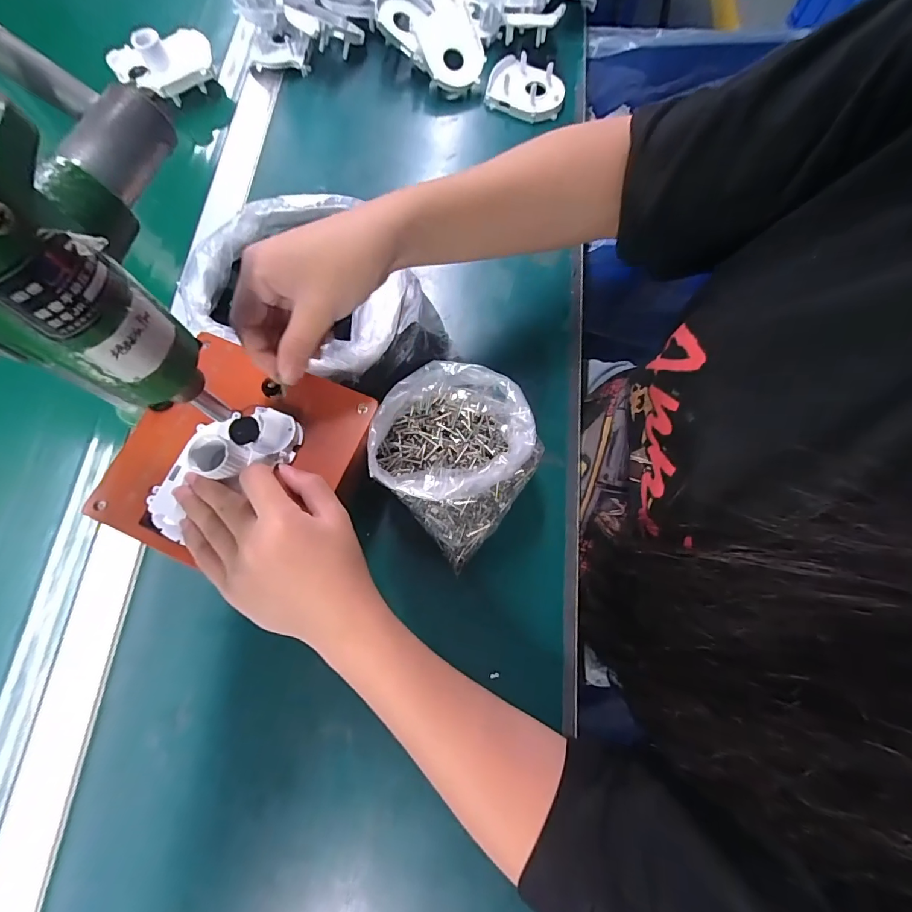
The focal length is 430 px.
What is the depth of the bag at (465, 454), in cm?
32.5
